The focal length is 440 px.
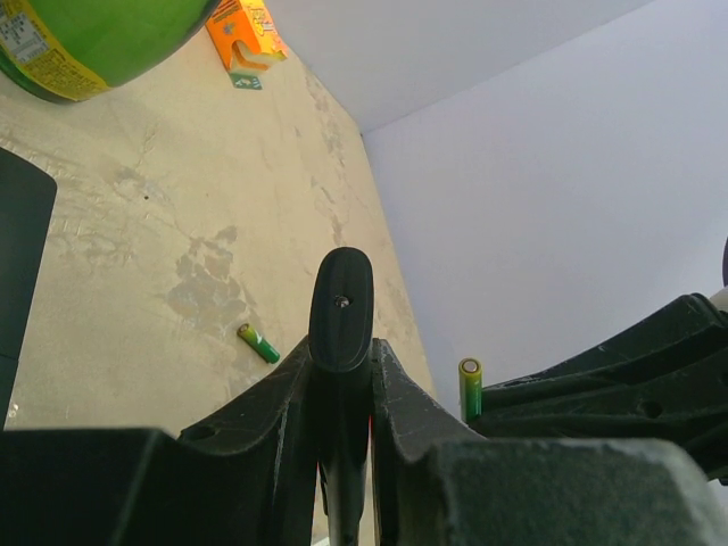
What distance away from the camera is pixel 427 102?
3.079 ft

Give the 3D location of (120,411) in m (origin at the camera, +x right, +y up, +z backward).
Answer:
(-0.128, -0.069, -0.224)

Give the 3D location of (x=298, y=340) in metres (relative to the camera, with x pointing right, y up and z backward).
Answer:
(-0.068, -0.060, -0.417)

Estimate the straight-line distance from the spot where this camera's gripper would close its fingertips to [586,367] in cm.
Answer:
13.3

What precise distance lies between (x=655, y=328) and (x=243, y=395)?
202 mm

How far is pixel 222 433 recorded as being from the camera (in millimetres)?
73

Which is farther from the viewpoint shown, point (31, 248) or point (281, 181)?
point (281, 181)

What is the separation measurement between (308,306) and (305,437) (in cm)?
35.7

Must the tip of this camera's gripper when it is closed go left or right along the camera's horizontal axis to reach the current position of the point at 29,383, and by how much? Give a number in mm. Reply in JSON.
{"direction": "left", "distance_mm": 139}

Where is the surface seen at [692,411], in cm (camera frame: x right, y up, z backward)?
(13.5, -5.7, -18.4)

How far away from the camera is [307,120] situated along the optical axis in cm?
65.0

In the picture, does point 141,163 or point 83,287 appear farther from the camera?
point 141,163

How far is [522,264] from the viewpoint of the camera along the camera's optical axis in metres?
0.834

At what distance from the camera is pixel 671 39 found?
2.585 feet

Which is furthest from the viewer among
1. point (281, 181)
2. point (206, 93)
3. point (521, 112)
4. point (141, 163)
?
point (521, 112)

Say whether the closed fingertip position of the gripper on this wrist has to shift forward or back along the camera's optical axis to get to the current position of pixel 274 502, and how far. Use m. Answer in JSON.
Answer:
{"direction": "back", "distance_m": 0.074}

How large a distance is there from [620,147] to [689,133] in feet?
0.351

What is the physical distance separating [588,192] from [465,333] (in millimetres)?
345

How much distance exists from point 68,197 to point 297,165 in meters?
0.338

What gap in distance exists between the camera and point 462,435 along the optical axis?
0.248 feet

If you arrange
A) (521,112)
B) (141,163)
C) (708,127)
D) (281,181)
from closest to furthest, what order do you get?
(141,163) → (281,181) → (708,127) → (521,112)

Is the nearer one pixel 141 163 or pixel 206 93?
pixel 141 163

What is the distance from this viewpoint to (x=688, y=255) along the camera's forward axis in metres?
0.735

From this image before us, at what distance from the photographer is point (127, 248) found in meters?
0.264

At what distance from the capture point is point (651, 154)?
778 millimetres

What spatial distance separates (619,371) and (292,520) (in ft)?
0.579

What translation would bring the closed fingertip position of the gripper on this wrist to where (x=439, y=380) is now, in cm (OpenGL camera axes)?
(14.0, -17.6, -70.8)
